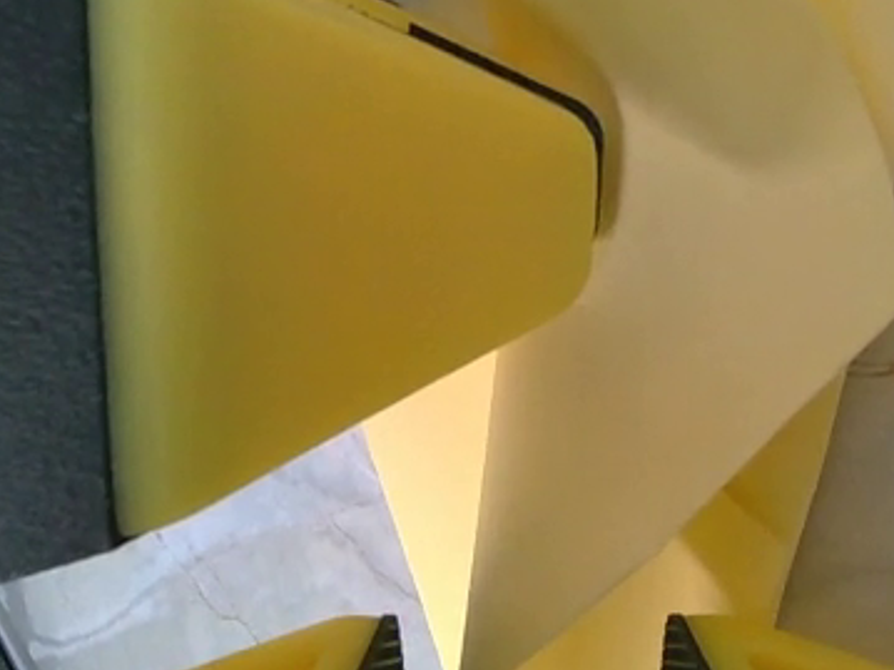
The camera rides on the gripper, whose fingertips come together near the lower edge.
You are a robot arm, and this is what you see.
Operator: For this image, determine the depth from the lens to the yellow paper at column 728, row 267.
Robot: The yellow paper at column 728, row 267 sits about 8.9 cm away.
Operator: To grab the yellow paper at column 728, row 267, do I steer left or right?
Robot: My answer: right.
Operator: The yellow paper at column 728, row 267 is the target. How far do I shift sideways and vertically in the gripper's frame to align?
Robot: You'd move 1.8 cm right and 3.6 cm up.
